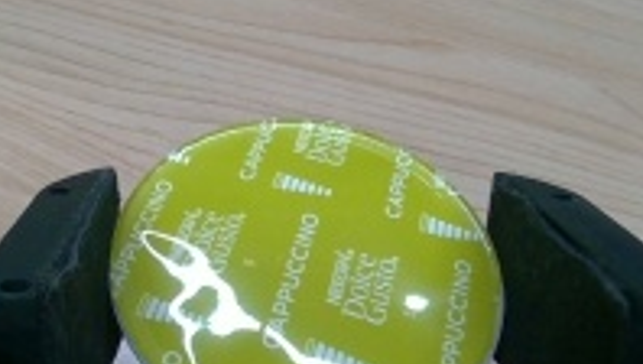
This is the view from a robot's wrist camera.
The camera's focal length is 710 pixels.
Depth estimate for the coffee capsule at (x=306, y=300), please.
3.4in
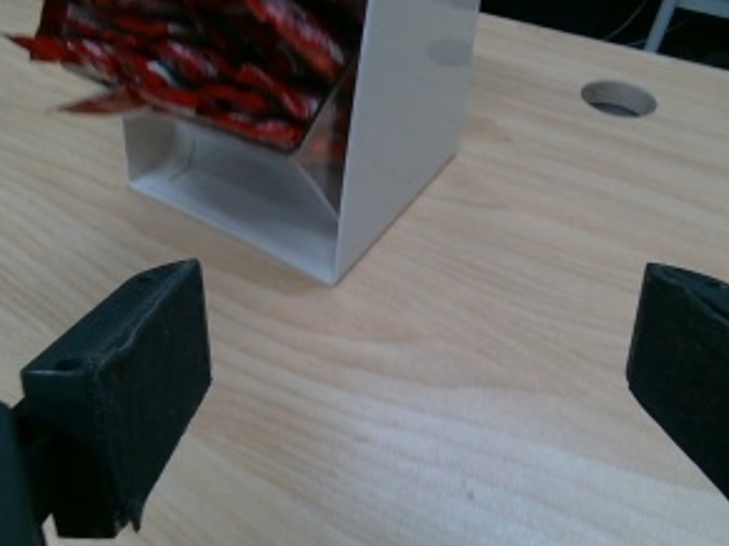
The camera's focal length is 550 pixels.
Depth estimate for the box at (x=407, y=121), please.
9.5in
